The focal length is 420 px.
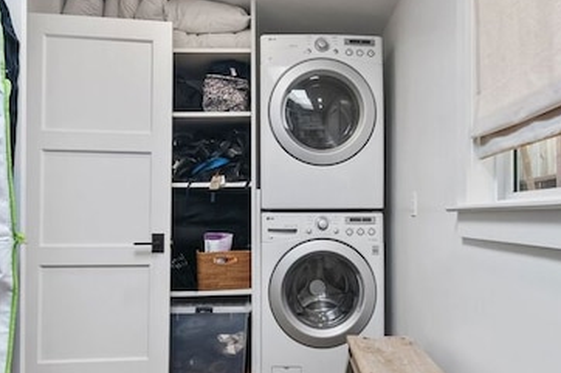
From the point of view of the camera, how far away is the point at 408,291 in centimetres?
211

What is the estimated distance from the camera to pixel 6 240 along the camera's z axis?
1.11 m

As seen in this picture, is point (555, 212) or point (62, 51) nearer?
point (555, 212)

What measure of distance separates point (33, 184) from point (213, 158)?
0.94m

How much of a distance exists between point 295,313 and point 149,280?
0.81 metres

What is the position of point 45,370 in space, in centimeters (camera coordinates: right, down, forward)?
(-119, 95, 217)

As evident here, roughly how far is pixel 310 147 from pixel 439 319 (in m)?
1.17

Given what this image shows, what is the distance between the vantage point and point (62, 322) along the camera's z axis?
2.20 m

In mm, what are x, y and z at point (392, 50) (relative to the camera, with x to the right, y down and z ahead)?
(698, -828, 2561)

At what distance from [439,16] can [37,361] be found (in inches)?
100

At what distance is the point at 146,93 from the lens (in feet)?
7.59

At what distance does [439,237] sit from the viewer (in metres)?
1.70

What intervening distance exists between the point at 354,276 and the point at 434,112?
40.9 inches

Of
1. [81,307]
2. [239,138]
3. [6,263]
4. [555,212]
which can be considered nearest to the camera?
[555,212]

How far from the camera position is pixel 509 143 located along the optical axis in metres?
1.19

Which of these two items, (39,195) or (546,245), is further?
(39,195)

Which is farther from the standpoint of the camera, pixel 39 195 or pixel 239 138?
pixel 239 138

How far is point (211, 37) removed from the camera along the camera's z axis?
262 cm

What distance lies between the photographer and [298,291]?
240cm

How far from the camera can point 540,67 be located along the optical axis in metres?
1.02

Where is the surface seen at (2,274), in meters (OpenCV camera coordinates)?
(-0.70, 0.23, 1.10)

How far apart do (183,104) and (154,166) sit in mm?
559

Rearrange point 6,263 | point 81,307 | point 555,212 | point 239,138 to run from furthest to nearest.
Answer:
point 239,138
point 81,307
point 6,263
point 555,212
